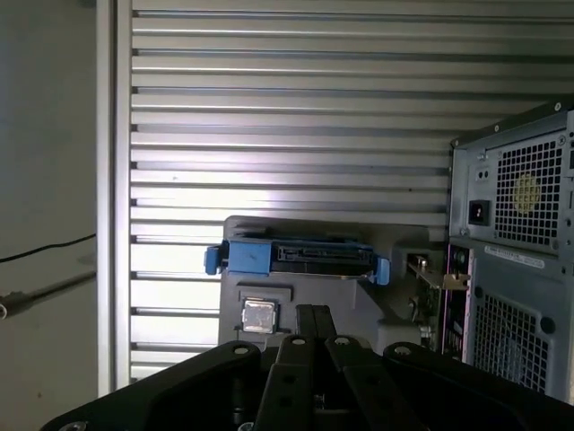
Q1. What is the distance between the camera and pixel (500, 198)? Use inches. Round it. Say it as you would aloud.
A1. Twelve inches

Q2. From the camera's point of view, is pixel (326, 59) more than 9 inches away?
A2. Yes

Q3. Say the depth of pixel (293, 172). Use inches. Round it. Say it as you would aloud.
A3. Fifteen inches

Q4. Find the depth of pixel (88, 341). Use inches. Round it. Say it as you would aloud.
A4. Forty-nine inches

Q5. Where along the depth axis is pixel (508, 40), counting from the camera? Use inches. Round it. Say it as you would aloud.
A5. Fourteen inches

Q6. Let me know the depth of pixel (123, 233). Use inches. Round it. Say it as you would aloud.
A6. Fifteen inches

